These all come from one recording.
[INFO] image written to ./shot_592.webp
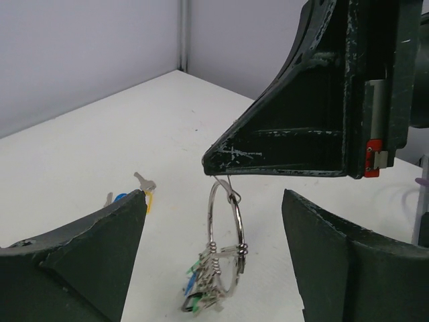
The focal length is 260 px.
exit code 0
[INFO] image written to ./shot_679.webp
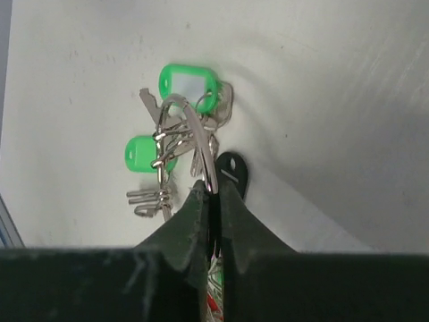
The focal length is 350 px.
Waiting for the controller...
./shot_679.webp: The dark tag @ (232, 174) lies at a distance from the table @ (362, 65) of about 3 inches.
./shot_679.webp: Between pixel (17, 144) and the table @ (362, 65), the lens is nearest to the table @ (362, 65).
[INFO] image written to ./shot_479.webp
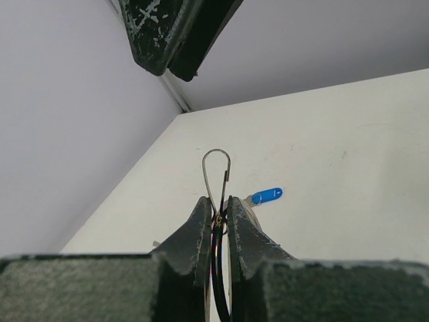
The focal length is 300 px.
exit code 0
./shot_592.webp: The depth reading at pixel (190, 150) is 21 inches.
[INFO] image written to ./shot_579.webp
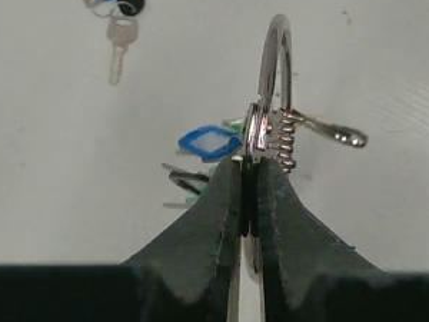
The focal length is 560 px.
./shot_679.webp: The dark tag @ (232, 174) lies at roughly 6 inches from the camera.
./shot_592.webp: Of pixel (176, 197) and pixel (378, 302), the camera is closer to pixel (378, 302).
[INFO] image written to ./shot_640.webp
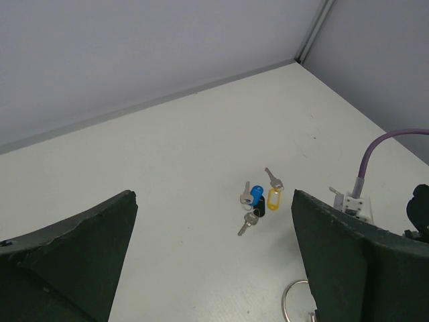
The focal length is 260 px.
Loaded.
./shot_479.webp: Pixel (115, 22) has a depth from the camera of 31 inches.
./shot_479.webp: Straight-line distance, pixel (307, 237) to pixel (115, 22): 29 inches.
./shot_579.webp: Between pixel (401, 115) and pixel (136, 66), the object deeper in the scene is pixel (136, 66).
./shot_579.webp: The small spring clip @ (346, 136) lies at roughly 15 inches from the camera.
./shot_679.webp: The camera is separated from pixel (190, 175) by 8 inches.
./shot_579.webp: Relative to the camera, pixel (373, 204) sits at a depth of 14 inches.
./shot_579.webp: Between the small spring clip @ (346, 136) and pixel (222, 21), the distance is 5 inches.
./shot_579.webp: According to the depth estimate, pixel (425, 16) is 14 inches from the camera.
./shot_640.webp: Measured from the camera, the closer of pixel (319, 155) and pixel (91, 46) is pixel (91, 46).
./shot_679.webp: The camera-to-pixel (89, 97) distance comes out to 10 inches.
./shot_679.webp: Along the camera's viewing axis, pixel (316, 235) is 6 inches out.
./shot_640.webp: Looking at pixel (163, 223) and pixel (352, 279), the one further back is pixel (163, 223).
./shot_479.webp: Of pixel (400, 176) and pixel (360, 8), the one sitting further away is pixel (360, 8).
